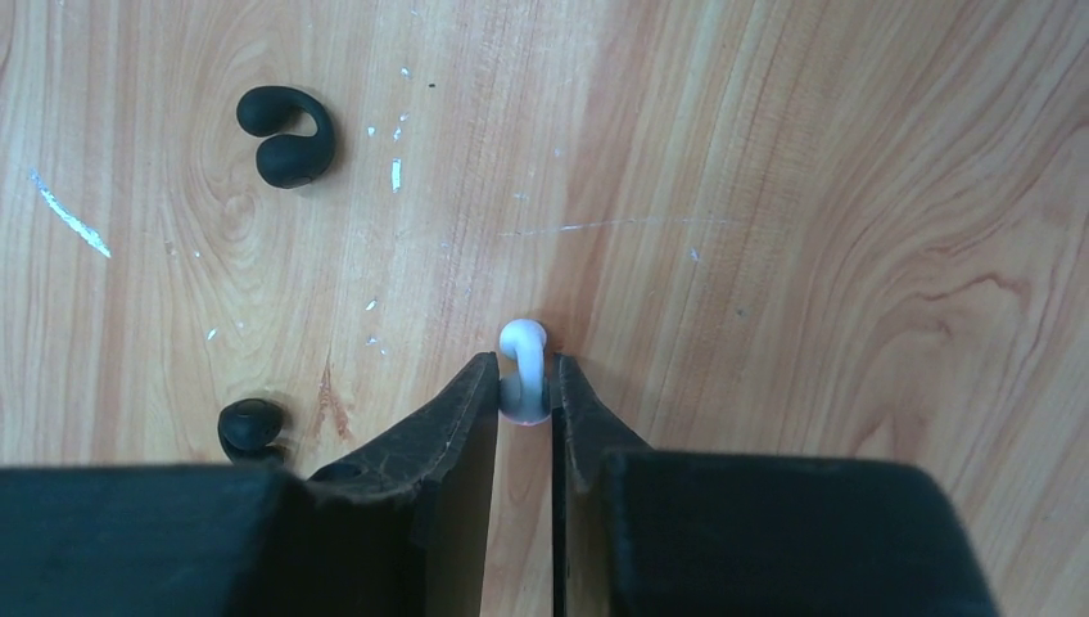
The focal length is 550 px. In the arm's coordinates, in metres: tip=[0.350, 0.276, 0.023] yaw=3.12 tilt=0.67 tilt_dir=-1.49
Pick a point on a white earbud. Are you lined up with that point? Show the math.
White earbud: at (522, 345)
Where the gripper would land, going straight down: (517, 370)
Offset right in the picture: about 0.002 m
Offset up in the picture: about 0.007 m
Picture right, in the arm's axes = (cos(yaw), sin(yaw)) = (cos(3.12), sin(3.12)) = (-1.000, 0.022)
Picture up, in the arm's axes = (-sin(yaw), cos(yaw)) = (-0.022, -1.000)
Move = offset right * picture right + offset up * picture up = 0.002 * (-1.000, 0.022) + 0.007 * (-0.022, -1.000) = (-0.002, -0.007) m
New position = tip + move = (0.350, 0.276) + (-0.002, -0.007) = (0.348, 0.269) m
Distance to move = sqrt((-0.002)^2 + (-0.007)^2) = 0.007 m
Lined up (within 0.02 m)? 0.007 < 0.02, so yes
